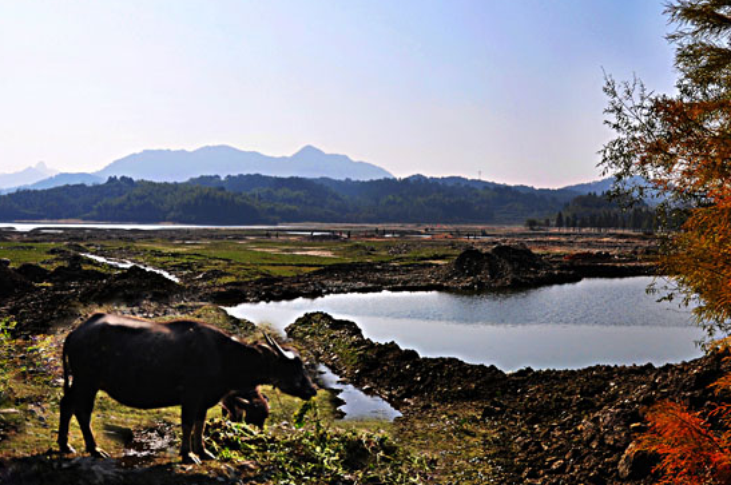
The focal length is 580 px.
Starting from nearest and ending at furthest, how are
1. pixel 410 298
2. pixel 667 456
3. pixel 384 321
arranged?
1. pixel 667 456
2. pixel 384 321
3. pixel 410 298

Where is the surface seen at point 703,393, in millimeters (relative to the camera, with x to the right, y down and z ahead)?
(7274, 3240, 12552)

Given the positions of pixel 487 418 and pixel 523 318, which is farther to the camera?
pixel 523 318

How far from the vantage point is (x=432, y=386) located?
65.5ft

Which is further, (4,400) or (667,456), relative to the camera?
(4,400)

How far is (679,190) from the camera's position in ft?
35.3

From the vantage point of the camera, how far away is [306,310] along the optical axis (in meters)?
41.9

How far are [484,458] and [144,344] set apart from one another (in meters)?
8.20

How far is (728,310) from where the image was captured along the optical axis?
31.8 ft

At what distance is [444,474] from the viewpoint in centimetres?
1260

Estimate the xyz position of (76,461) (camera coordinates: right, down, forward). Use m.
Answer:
(-4.88, 3.70, 9.96)

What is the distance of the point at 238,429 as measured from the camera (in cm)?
1293

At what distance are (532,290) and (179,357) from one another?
48.7 metres

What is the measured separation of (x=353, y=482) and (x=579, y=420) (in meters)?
6.67

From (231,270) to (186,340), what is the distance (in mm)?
51544

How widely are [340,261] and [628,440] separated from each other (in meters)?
64.8

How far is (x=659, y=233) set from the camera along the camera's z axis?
13.8 m

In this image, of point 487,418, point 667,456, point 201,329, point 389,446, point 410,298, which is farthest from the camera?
point 410,298

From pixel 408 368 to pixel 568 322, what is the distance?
20739mm

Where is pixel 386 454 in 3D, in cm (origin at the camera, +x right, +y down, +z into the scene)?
(47, 468, 1296)

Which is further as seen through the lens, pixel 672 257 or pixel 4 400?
pixel 4 400

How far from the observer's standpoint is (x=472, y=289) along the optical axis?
55890 mm

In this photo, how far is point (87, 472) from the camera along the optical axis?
9.78 metres
